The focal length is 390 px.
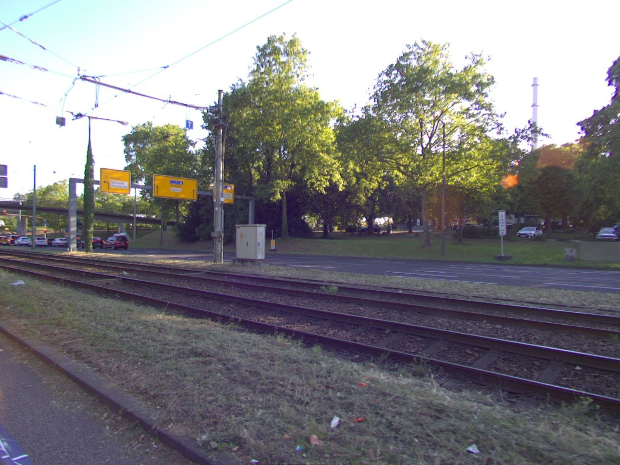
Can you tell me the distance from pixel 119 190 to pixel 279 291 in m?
27.1

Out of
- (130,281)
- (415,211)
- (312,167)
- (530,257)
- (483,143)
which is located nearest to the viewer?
(130,281)

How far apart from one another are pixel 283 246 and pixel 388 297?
32.1 meters

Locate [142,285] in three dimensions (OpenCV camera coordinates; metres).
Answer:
(-5.23, 1.59, 11.83)

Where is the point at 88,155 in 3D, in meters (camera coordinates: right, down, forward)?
(-16.31, -5.48, 27.75)

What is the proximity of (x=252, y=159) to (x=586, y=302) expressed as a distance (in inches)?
1411

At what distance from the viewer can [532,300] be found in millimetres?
8923

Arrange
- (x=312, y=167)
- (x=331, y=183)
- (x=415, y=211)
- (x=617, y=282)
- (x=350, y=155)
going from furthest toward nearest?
(x=415, y=211) > (x=331, y=183) > (x=312, y=167) > (x=350, y=155) > (x=617, y=282)

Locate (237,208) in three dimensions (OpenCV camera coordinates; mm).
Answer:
(-9010, -2934, 47530)

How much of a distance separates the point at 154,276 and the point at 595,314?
1348 cm

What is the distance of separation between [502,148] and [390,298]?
2253cm

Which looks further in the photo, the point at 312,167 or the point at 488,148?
the point at 312,167

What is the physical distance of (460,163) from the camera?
2871cm

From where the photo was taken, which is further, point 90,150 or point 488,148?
point 488,148

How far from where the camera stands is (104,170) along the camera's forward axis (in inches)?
1237

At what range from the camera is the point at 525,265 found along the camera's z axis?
78.3 feet

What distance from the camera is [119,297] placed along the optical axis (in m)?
9.26

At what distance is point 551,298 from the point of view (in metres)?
9.04

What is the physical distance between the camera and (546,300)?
28.8ft

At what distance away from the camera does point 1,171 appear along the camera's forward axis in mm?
11970

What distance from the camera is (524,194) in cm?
5898

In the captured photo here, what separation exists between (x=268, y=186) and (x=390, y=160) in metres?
19.7

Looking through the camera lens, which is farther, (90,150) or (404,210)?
(404,210)
